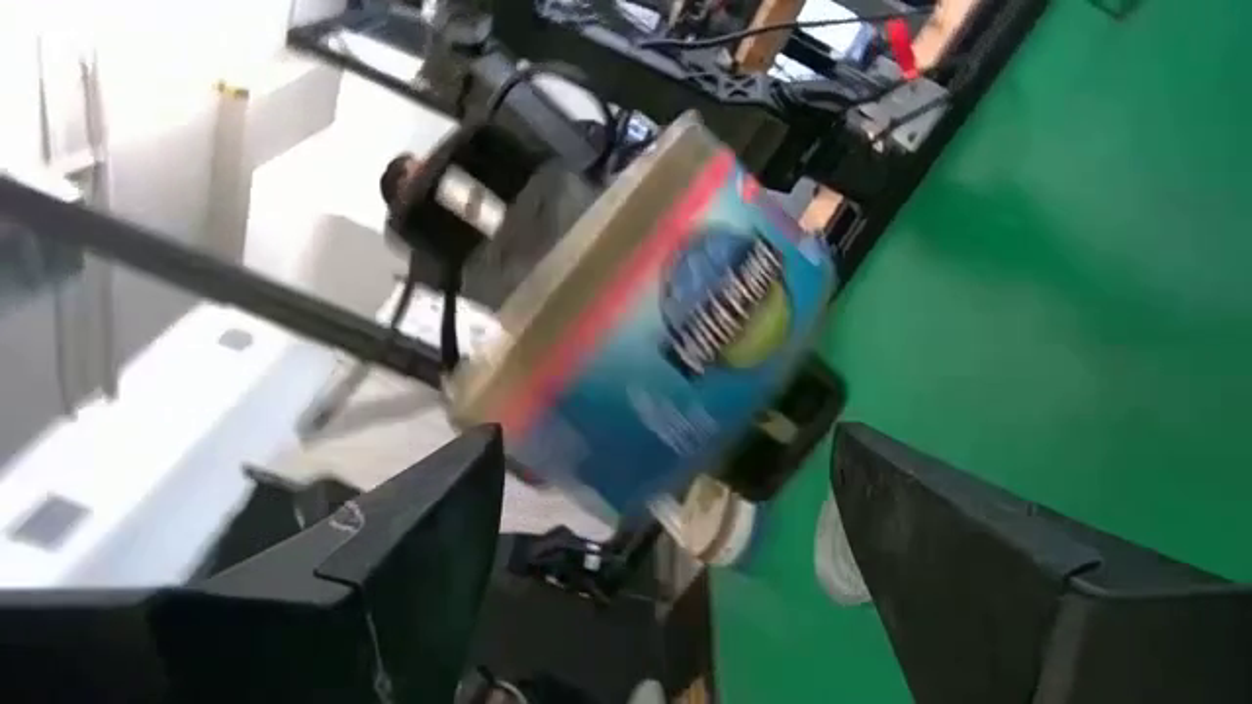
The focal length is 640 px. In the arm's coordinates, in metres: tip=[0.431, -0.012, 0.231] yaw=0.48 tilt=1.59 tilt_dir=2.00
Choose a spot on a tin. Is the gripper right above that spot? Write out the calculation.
Tin: pixel (673, 321)
Where the gripper would land: (684, 455)
Offset right in the picture ≈ 0.018 m
Offset up in the picture ≈ 0.005 m
Picture right, in the arm's axes = (cos(yaw), sin(yaw)) = (cos(0.48), sin(0.48)) = (0.887, 0.462)
Picture up, in the arm's axes = (-sin(yaw), cos(yaw)) = (-0.462, 0.887)
Move = offset right · picture right + offset up · picture up = 0.018 · (0.887, 0.462) + 0.005 · (-0.462, 0.887) = (0.014, 0.013) m
Goal = tip + move = (0.431, -0.012) + (0.014, 0.013) = (0.445, 0.001) m
Length of the move = √(0.014² + 0.013²) = 0.019 m
Lined up (within 0.02 m)? 0.019 < 0.02, so yes
